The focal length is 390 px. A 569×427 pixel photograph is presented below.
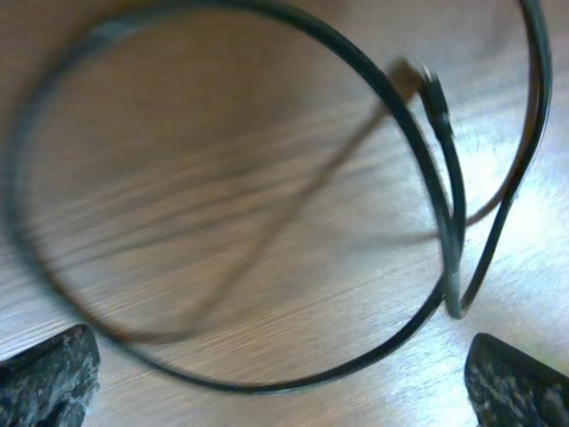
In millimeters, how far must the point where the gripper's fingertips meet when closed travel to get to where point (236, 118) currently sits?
111

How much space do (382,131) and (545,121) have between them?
10.1 centimetres

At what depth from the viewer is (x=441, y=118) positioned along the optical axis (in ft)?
0.643

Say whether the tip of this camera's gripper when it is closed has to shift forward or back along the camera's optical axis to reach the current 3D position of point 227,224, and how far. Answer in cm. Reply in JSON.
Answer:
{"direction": "forward", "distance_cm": 9.7}

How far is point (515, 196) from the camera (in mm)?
229

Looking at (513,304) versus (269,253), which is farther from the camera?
(513,304)

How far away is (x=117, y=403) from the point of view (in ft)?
0.724

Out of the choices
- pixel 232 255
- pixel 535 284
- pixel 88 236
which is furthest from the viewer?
pixel 535 284

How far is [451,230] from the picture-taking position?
0.748ft

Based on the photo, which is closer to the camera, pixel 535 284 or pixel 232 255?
pixel 232 255

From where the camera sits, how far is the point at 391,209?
212mm

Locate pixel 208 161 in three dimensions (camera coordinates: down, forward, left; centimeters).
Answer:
(-2.4, 17.8, 3.5)

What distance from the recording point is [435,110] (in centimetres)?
19.4

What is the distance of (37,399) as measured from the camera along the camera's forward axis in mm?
72

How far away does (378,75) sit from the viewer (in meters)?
0.180

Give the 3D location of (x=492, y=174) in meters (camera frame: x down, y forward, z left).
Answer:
(-0.022, 0.219, -0.120)

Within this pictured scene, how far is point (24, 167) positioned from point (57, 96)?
1.33 inches

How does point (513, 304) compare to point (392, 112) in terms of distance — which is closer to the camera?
point (392, 112)

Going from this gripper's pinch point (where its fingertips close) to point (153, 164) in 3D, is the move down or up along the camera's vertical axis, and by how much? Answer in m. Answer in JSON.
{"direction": "up", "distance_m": 0.056}

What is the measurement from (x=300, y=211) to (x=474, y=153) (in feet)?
0.337

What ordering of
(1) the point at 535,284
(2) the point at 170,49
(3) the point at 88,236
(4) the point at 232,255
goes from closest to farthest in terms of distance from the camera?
(2) the point at 170,49
(3) the point at 88,236
(4) the point at 232,255
(1) the point at 535,284

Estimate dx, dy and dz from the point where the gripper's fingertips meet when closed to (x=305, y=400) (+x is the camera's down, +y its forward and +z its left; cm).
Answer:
(9.1, 16.1, -1.3)

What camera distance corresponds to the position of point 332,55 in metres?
0.172

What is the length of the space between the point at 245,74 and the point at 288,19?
0.094 feet

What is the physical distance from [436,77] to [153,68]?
0.132m

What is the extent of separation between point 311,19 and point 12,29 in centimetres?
11.5

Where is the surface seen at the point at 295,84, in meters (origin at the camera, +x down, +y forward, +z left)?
(-0.058, 0.173, -0.005)
